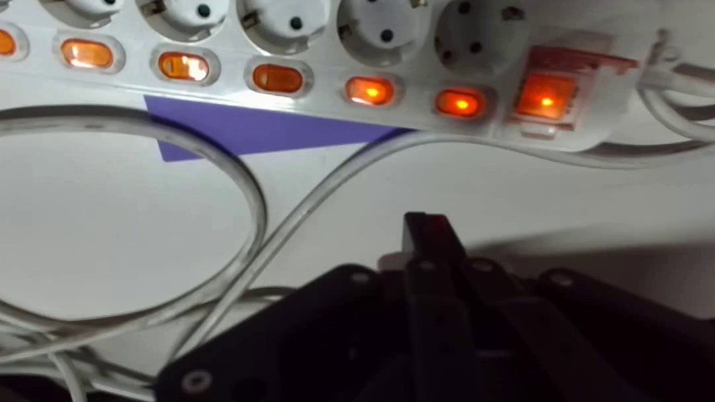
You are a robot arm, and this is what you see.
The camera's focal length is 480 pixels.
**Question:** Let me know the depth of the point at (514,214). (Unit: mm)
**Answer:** 299 millimeters

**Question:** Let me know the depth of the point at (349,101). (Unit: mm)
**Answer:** 223 millimeters

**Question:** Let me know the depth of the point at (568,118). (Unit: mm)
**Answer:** 228 millimeters

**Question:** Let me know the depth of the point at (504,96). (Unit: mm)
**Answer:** 222 millimeters

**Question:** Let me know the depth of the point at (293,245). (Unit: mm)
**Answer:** 304 millimeters

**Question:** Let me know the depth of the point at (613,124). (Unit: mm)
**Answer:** 228 millimeters

